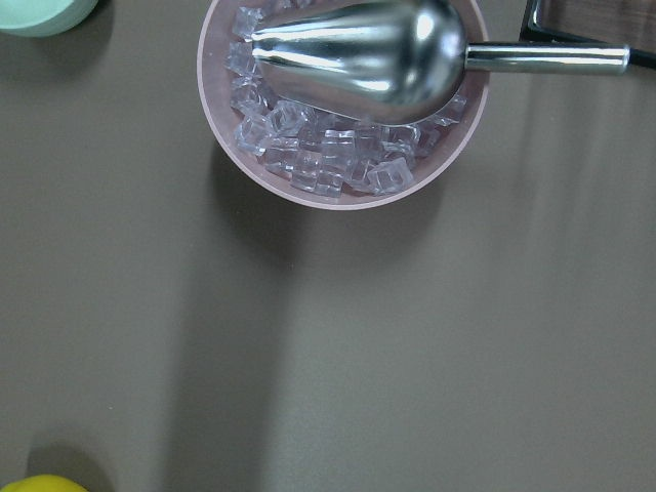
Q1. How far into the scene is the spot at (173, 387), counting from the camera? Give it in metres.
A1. ~0.414 meters.

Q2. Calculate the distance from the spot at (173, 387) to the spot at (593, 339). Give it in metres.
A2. ~0.366 meters.

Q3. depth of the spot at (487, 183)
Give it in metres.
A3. ~0.414 meters.

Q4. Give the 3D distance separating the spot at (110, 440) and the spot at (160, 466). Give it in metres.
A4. ~0.050 meters.

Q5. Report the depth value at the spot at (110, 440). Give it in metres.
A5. ~0.413 meters.

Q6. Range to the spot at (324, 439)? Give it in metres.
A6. ~0.410 meters.

